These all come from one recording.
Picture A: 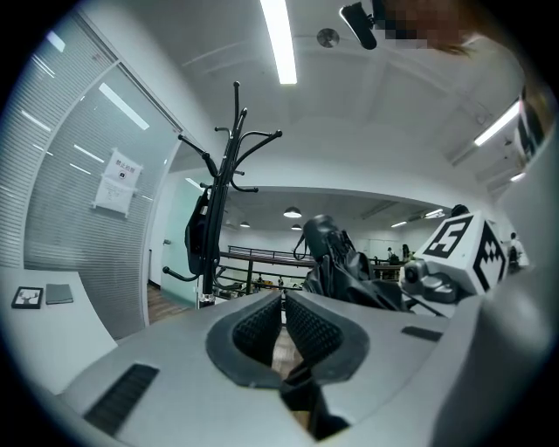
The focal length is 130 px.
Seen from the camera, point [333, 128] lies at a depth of 2.1 metres.
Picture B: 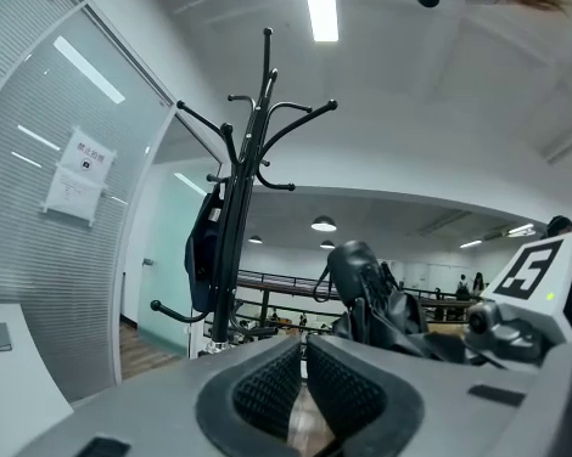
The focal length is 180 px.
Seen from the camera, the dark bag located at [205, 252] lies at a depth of 0.4 metres.
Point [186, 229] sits 2.0 metres from the camera.
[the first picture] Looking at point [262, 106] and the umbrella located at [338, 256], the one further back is point [262, 106].
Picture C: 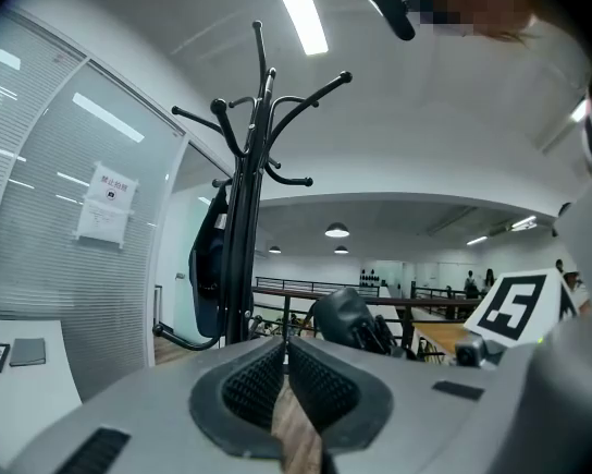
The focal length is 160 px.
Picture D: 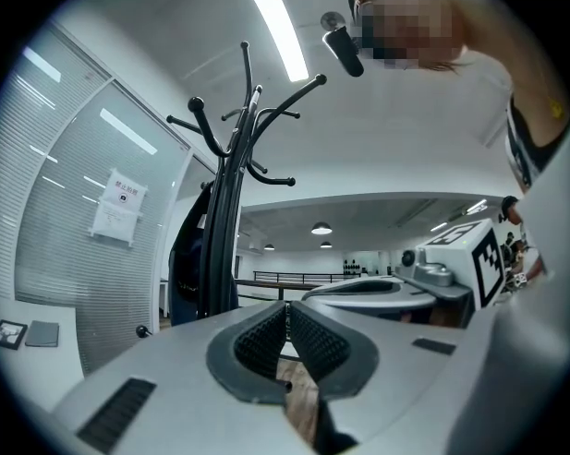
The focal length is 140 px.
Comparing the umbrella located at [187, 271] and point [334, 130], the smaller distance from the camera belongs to the umbrella located at [187, 271].
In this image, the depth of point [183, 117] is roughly 1.1 metres.
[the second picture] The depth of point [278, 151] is 2.3 metres.
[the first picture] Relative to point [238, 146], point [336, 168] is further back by 1.5 metres.
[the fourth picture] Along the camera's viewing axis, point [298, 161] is 2.1 metres out.
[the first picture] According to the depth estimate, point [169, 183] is 2.0 metres from the camera.
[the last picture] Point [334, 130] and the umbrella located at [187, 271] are 2.7 metres apart.
